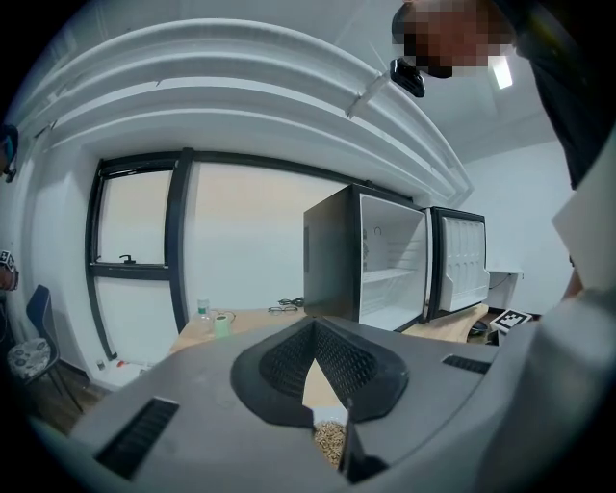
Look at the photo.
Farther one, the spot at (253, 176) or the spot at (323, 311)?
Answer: spot at (253, 176)
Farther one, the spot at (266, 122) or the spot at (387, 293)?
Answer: spot at (266, 122)
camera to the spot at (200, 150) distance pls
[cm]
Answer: 82.8
